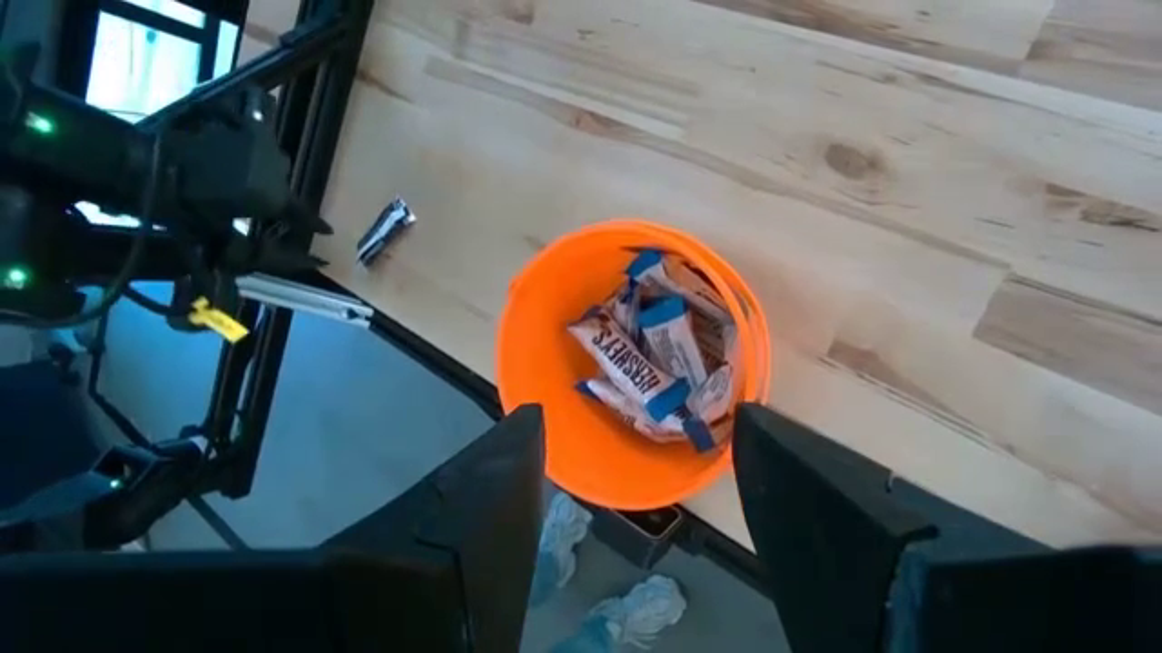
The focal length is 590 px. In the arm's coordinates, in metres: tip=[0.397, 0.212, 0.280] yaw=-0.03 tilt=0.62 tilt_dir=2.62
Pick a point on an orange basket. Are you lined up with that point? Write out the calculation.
Orange basket: at (627, 472)
Where the gripper would land, going straight down: (867, 326)
Error right in the picture ≈ -0.112 m
Error up in the picture ≈ -0.082 m
Picture right, in the arm's axes = (cos(yaw), sin(yaw)) = (cos(-0.03), sin(-0.03)) = (1.000, -0.030)
Picture up, in the arm's axes = (-sin(yaw), cos(yaw)) = (0.030, 1.000)
Move = error right × picture right + error up × picture up = -0.112 × (1.000, -0.030) + (-0.082) × (0.030, 1.000) = (-0.114, -0.079) m
Target = tip + move = (0.397, 0.212) + (-0.114, -0.079) = (0.283, 0.133) m
Length of the move = √((-0.114)² + (-0.079)²) = 0.139 m
Lined up (within 0.02 m)? 0.139 ≥ 0.02, so no
